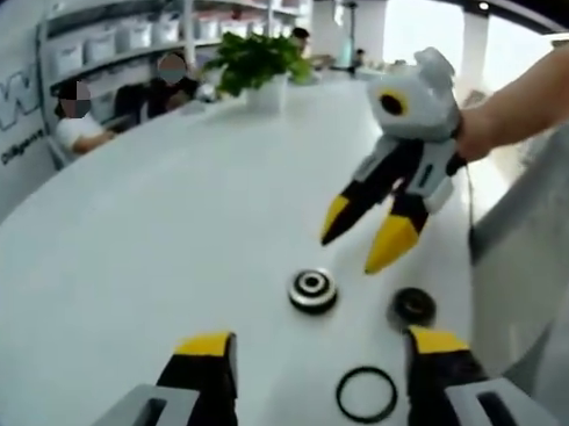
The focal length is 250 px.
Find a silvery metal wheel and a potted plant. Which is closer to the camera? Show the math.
Silvery metal wheel: pixel (312, 291), depth ~ 19.5 cm
Potted plant: pixel (256, 63), depth ~ 63.8 cm
Compare the depths: 19.5 < 63.8
Closer: silvery metal wheel
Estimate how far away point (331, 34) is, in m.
3.903
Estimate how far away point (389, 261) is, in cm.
17.9
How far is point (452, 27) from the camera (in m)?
3.139
